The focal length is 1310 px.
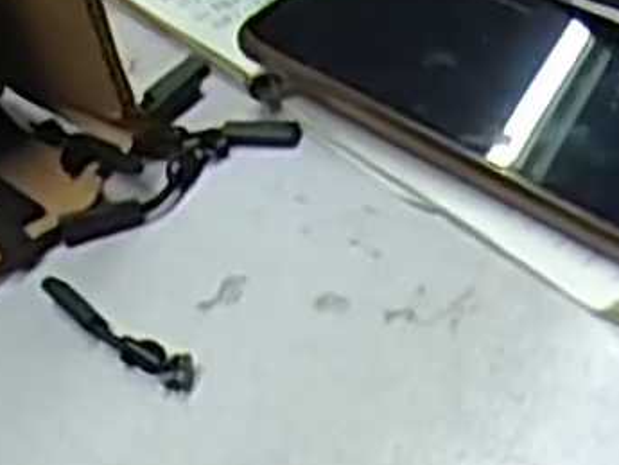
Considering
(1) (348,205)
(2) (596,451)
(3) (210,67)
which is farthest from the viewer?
(3) (210,67)

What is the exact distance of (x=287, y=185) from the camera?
38.9 cm

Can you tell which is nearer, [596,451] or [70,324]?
[596,451]

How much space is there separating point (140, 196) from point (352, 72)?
7.3cm

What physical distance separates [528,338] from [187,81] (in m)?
0.159

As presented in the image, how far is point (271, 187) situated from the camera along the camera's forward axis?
1.278 feet

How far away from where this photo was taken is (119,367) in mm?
345

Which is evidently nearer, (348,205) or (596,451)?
(596,451)

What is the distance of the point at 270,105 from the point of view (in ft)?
1.360

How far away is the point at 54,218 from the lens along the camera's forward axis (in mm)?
385

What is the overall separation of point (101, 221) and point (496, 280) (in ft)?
0.385

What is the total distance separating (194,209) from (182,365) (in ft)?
0.203

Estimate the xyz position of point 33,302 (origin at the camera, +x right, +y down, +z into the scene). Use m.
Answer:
(-0.076, 0.019, 0.368)

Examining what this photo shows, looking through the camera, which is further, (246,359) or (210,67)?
(210,67)

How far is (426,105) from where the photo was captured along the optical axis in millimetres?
374

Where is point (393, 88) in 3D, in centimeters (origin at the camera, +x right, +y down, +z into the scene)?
(2.5, -4.2, 38.3)

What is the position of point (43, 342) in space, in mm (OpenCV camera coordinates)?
(-70, 29, 358)

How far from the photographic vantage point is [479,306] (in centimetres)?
34.0

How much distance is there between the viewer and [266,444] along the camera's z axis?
322 mm

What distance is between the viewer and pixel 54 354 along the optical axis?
1.160 ft

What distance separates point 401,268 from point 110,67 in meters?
0.102

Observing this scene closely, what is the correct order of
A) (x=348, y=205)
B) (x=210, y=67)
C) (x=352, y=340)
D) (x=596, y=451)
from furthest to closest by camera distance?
(x=210, y=67), (x=348, y=205), (x=352, y=340), (x=596, y=451)

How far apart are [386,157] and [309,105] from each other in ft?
0.117
